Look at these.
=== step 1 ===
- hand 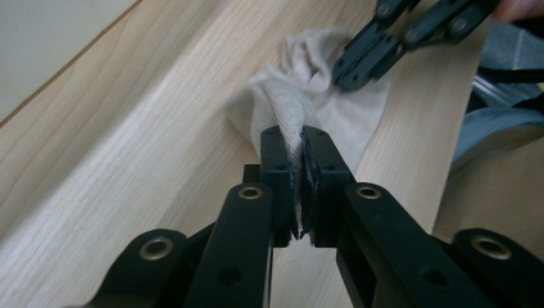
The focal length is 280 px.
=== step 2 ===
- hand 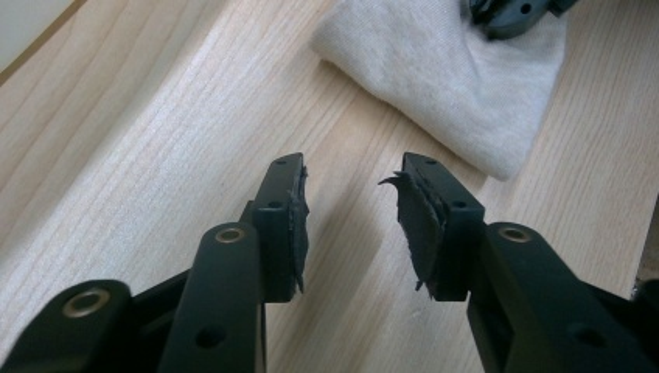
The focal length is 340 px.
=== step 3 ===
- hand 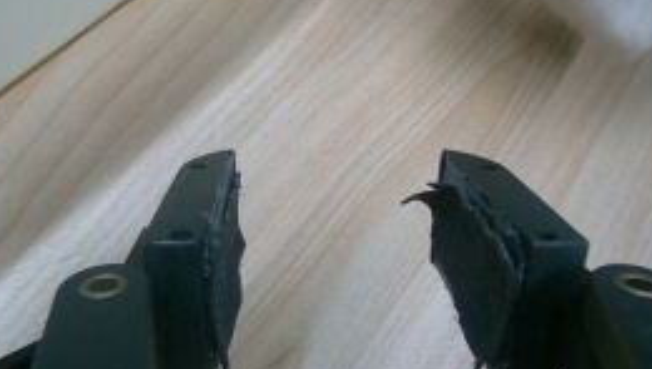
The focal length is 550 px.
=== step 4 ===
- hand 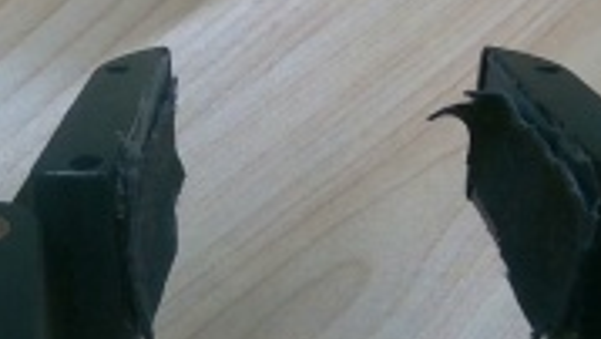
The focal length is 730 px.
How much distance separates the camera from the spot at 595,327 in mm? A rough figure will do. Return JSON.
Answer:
{"estimate_mm": 85}
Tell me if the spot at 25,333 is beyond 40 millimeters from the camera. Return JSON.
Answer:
{"estimate": true}
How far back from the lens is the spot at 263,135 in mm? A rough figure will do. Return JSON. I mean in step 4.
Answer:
{"estimate_mm": 166}
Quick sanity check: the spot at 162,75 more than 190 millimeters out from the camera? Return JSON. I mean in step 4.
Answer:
{"estimate": false}
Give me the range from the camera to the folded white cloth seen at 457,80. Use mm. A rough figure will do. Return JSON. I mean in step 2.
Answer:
{"estimate_mm": 130}
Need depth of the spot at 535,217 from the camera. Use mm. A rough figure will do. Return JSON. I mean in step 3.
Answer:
{"estimate_mm": 85}
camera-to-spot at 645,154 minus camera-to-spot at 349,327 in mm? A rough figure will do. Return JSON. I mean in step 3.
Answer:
{"estimate_mm": 50}
